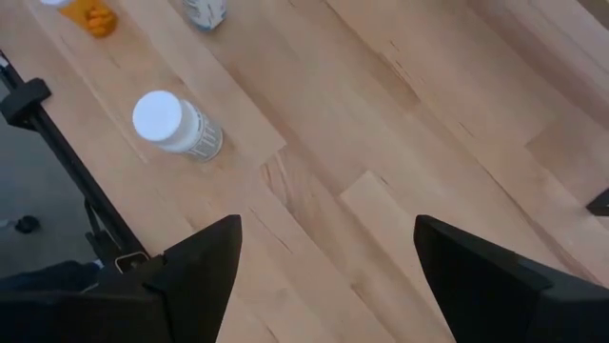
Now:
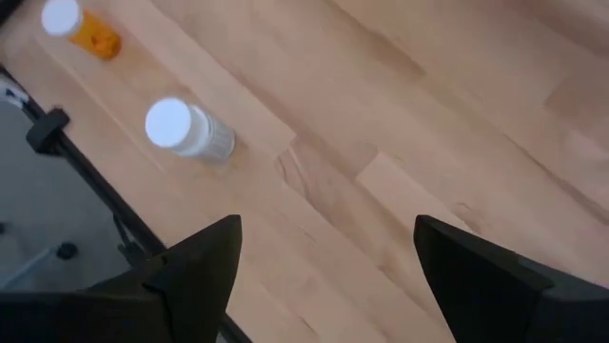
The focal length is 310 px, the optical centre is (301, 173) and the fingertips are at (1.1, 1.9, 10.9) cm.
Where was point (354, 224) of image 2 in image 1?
[332, 239]
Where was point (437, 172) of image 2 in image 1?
[419, 198]
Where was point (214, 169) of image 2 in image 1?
[199, 166]
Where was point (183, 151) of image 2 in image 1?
[169, 145]
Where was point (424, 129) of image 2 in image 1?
[412, 154]
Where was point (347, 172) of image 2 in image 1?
[332, 188]
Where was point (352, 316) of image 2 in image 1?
[319, 332]
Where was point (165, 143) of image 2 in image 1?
[151, 136]
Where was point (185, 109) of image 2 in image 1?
[177, 104]
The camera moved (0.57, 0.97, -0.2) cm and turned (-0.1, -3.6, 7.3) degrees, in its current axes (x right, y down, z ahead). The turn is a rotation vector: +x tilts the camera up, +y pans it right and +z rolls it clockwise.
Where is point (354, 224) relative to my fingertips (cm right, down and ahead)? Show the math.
In image 1: (332, 239)
Lens distortion: small
Without the rotation = (332, 239) rotated by (0.1, 3.6, -7.3) degrees = (360, 233)
Disparity in y = 233 − 224 = 9 px, too small to triangulate
Depth ≈ 32.2 cm
Right of the camera = (x − centre x) × depth ÷ focal length = (354 − 301) × 32.2 ÷ 310 = 5.5 cm
Down from the camera = (y − centre y) × depth ÷ focal length = (224 − 173) × 32.2 ÷ 310 = 5.3 cm
Offset = (right, down, depth) − fingertips = (5.5, 5.3, 32.2) − (1.1, 1.9, 10.9) = (4.4, 3.4, 21.3) cm
Would the fingertips close on that exact spot? no
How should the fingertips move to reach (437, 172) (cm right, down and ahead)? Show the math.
In image 1: (419, 198)
Lens distortion: small
Without the rotation = (419, 198) rotated by (0.1, 3.6, -7.3) degrees = (444, 181)
Disparity in y = 181 − 172 = 9 px, too small to triangulate
Depth ≈ 31.4 cm
Right of the camera = (x − centre x) × depth ÷ focal length = (437 − 301) × 31.4 ÷ 310 = 13.8 cm
Down from the camera = (y − centre y) × depth ÷ focal length = (172 − 173) × 31.4 ÷ 310 = -0.1 cm
Offset = (right, down, depth) − fingertips = (13.8, -0.1, 31.4) − (1.1, 1.9, 10.9) = (12.7, -2.0, 20.5) cm
Would the fingertips close on that exact spot? no
